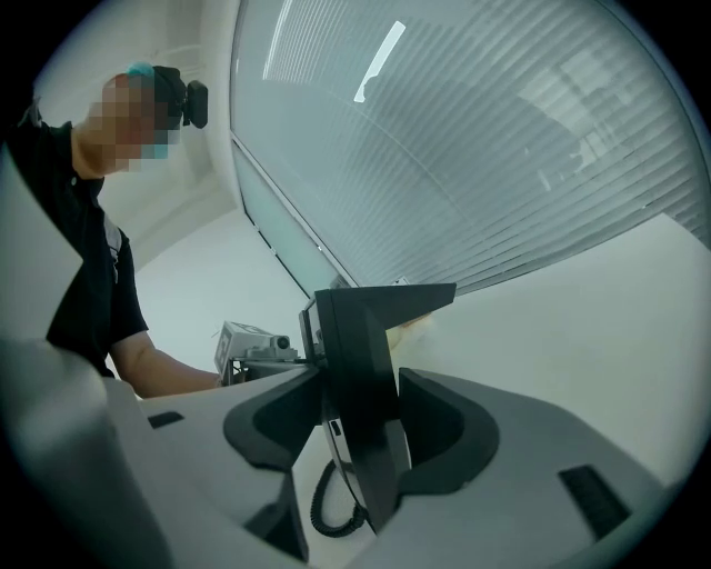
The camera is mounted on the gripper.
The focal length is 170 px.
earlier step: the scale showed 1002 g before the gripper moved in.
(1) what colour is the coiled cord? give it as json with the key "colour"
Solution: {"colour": "black"}
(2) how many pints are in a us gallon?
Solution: there are 8 pints in a us gallon.
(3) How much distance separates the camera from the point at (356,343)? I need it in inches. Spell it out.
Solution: three inches
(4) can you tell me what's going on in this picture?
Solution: a fisheye view from a gripper shows its jaws around a dark device with a coiled cord, with a person standing on the left and a large window with blinds behind.
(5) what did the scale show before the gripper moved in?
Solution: the scale showed 1002 g.
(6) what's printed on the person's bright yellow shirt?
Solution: the shirt is black, not yellow
